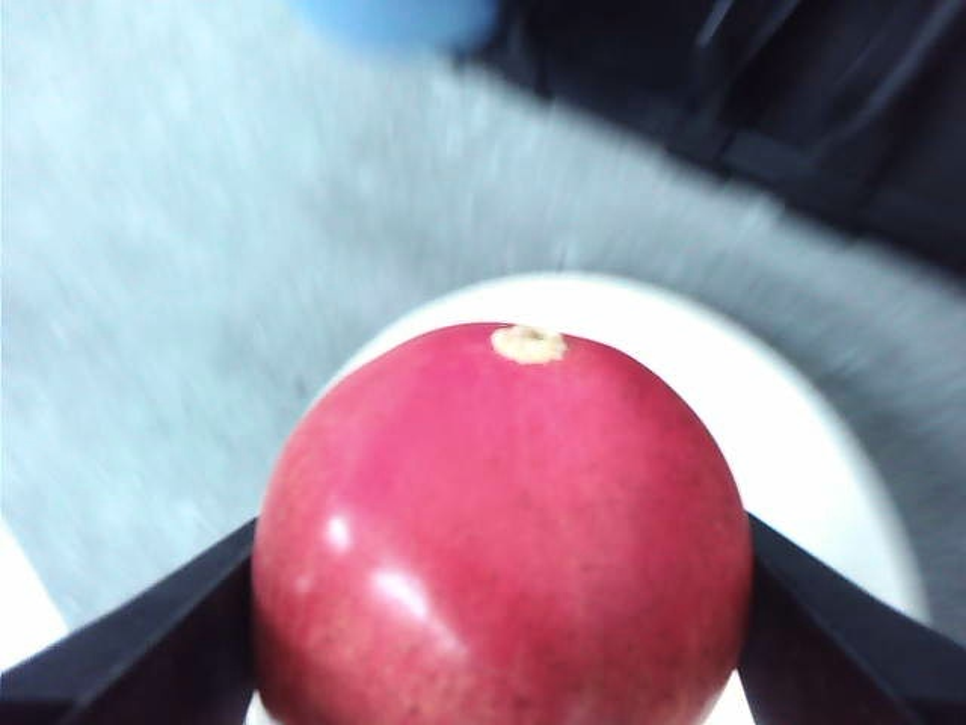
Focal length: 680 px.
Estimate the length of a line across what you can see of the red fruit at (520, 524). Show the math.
Physical span ≈ 6.6 cm
Edges: (258, 524), (747, 524)
Apparent span = 747 − 258 = 489 px
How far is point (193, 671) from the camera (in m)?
0.07
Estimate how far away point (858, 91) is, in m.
0.21
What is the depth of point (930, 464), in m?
0.19
